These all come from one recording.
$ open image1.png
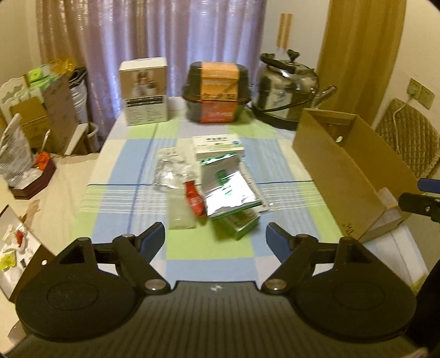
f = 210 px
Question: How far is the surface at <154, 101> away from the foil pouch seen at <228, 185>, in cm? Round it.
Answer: About 38 cm.

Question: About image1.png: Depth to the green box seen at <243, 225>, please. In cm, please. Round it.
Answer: About 34 cm.

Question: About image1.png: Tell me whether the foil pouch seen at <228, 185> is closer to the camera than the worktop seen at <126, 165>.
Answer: Yep.

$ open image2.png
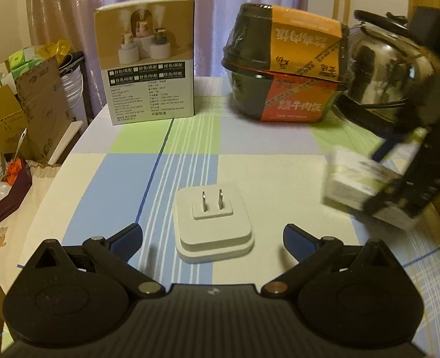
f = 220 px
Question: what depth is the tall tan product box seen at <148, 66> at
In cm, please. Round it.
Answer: About 25 cm.

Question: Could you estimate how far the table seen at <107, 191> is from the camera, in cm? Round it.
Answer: About 21 cm.

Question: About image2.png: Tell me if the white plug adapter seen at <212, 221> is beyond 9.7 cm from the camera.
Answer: Yep.

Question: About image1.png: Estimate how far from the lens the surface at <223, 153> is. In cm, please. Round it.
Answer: About 49 cm.

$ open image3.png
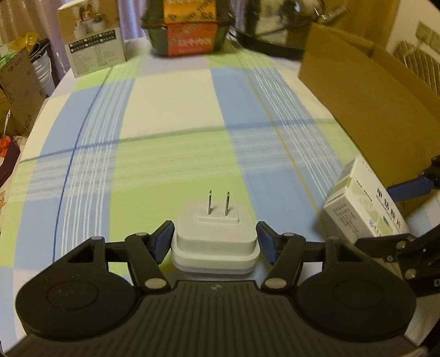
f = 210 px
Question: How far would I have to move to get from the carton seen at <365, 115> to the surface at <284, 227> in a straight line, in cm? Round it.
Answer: About 21 cm.

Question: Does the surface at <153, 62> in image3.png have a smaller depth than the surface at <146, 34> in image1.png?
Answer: Yep.

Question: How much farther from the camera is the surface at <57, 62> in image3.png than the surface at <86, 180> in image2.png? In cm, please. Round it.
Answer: 75 cm.

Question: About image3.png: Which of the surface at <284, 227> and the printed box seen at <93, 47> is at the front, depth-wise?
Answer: The surface at <284, 227>.

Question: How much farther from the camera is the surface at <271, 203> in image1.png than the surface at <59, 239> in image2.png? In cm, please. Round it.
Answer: 25 cm.

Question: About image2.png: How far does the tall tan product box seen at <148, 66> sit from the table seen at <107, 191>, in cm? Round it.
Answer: About 17 cm.

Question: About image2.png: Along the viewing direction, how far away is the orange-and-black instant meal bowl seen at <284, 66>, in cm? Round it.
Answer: About 24 cm.

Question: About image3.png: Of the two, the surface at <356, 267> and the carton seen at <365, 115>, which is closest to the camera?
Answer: The surface at <356, 267>.

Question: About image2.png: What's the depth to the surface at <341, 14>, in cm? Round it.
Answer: About 60 cm.

